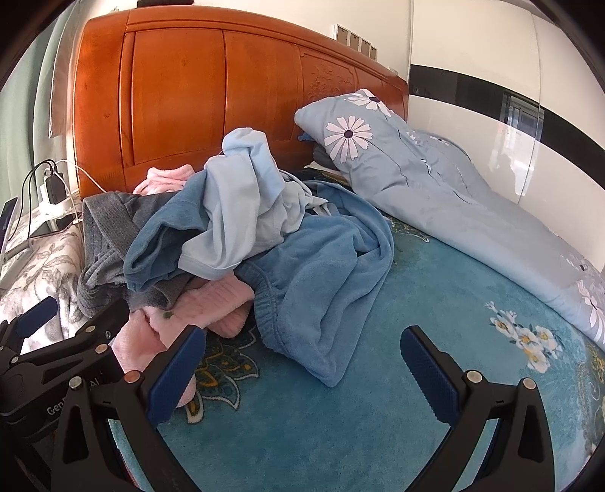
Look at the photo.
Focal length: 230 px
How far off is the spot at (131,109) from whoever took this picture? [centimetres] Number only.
34.4

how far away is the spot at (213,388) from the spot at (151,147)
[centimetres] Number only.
56.0

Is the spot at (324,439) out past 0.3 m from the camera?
No

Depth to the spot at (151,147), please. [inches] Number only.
17.4

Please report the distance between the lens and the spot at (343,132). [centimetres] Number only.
57.6

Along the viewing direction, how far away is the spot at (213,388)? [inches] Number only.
7.3

